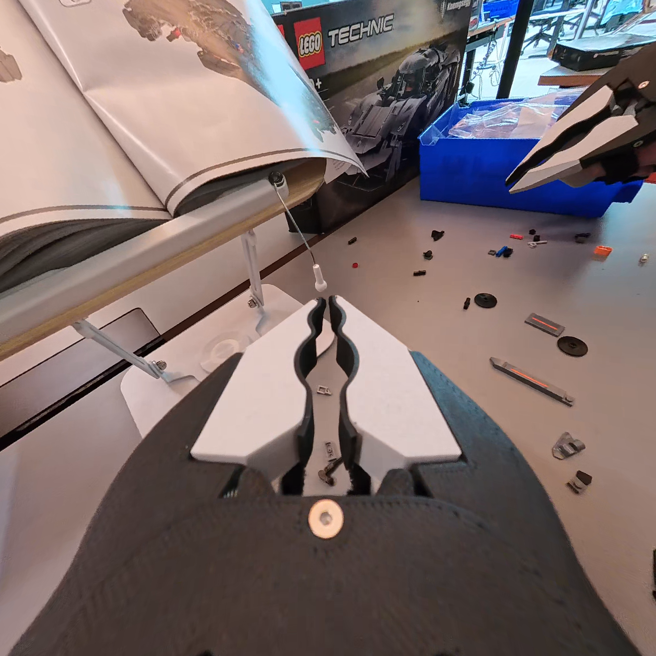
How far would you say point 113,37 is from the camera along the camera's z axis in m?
0.165

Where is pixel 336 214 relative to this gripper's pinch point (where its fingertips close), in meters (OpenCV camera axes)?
(0.014, -0.184, 0.329)

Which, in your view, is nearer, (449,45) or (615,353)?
(615,353)

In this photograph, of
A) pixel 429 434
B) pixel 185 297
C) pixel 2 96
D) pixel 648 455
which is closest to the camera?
pixel 429 434

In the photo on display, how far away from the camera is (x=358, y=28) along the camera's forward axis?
1.148 feet

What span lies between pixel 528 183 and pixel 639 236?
200 millimetres

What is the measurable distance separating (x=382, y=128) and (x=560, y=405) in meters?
0.464

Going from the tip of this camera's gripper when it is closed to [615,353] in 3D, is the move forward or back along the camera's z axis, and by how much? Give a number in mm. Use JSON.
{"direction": "forward", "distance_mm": 110}

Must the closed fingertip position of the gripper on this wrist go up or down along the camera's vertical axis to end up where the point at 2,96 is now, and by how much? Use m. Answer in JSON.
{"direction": "up", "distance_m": 0.097}

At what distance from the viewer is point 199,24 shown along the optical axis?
0.611ft

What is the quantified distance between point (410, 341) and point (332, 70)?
0.359m

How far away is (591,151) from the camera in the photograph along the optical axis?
0.258 metres

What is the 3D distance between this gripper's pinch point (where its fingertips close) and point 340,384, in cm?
15.3

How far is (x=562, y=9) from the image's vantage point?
355.6 cm

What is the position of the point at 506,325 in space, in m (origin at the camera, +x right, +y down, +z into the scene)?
(0.196, -0.003, 0.302)

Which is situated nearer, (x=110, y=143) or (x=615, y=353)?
(x=110, y=143)

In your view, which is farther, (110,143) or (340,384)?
(340,384)

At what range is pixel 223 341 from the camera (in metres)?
0.334

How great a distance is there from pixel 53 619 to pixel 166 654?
21 mm

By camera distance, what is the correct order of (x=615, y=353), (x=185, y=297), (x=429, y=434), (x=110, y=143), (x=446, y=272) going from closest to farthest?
1. (x=429, y=434)
2. (x=110, y=143)
3. (x=615, y=353)
4. (x=446, y=272)
5. (x=185, y=297)

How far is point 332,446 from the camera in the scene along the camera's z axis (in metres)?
0.245

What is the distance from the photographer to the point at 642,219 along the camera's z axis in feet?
1.257

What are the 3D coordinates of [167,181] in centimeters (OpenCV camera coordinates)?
(-9.7, -8.9, 16.7)

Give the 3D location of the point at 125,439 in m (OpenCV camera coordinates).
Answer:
(-0.206, 0.113, 0.280)

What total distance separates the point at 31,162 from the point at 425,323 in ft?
1.069

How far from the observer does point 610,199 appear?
373 millimetres
